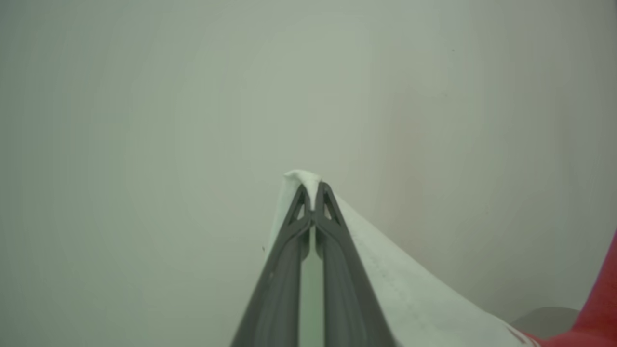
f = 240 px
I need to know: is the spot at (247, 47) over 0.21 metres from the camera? yes
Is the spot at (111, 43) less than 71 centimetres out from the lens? yes
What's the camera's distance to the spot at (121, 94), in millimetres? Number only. 355
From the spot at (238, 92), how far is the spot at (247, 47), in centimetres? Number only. 9.5
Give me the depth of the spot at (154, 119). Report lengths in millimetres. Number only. 366
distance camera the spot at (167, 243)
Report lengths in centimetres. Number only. 36.2
